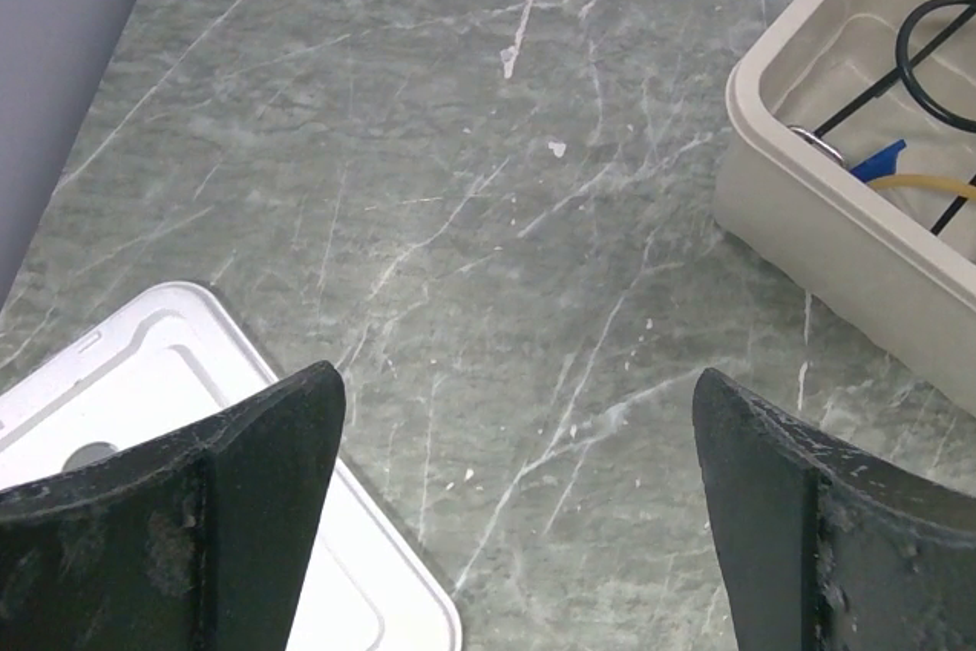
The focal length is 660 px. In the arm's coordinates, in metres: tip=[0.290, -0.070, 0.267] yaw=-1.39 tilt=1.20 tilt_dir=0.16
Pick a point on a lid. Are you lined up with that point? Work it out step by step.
Lid: at (164, 365)
Spot straight below the gripper: (507, 461)
Error right in the image ≈ -0.206 m
Error up in the image ≈ 0.051 m
Image right, in the arm's axes = (cos(yaw), sin(yaw)) = (cos(-1.39), sin(-1.39)) = (0.180, -0.984)
Image up, in the arm's axes = (-sin(yaw), cos(yaw)) = (0.984, 0.180)
Move = error right × image right + error up × image up = -0.206 × (0.180, -0.984) + 0.051 × (0.984, 0.180) = (0.013, 0.212) m
Target = tip + move = (0.290, -0.070) + (0.013, 0.212) = (0.303, 0.142) m
Distance to move = √(0.013² + 0.212²) = 0.212 m
Lined up (within 0.02 m)? 0.212 ≥ 0.02, so no
